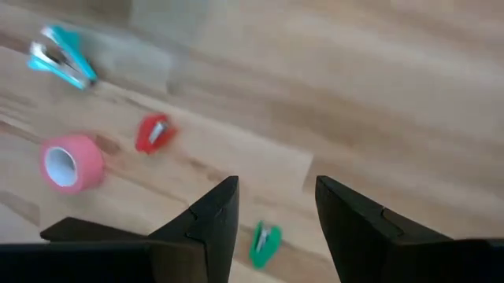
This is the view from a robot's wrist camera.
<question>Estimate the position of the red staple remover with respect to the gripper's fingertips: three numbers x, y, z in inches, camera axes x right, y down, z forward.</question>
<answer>(-4.2, -1.0, 5.0)</answer>
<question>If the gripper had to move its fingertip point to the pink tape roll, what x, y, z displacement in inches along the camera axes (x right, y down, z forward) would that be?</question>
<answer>(-8.2, 0.1, 6.3)</answer>
